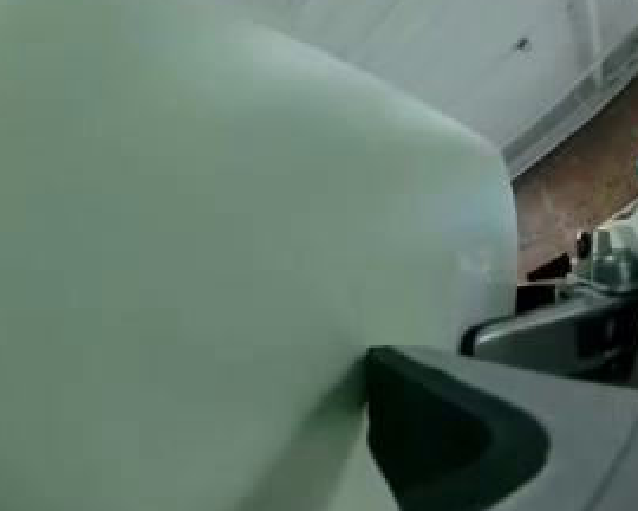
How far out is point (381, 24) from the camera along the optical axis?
215.2cm

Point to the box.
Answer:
[178, 419]

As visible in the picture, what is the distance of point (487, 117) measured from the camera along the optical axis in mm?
4213

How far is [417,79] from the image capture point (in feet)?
9.472

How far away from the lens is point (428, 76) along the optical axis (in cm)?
293.7
